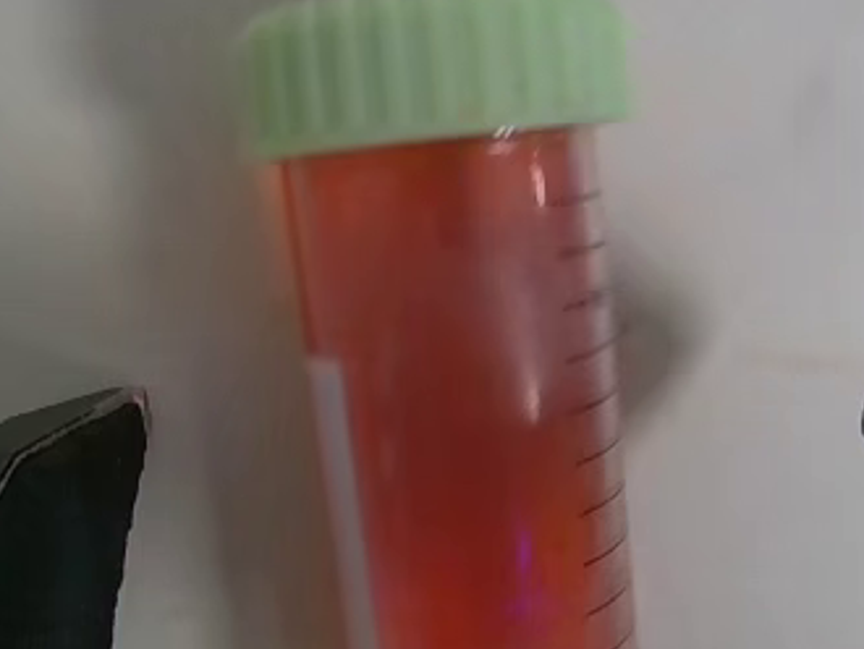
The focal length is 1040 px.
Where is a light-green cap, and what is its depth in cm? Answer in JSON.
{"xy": [425, 58], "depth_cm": 8.9}
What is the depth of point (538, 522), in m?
0.100
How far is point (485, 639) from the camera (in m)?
0.101
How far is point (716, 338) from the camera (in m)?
0.128
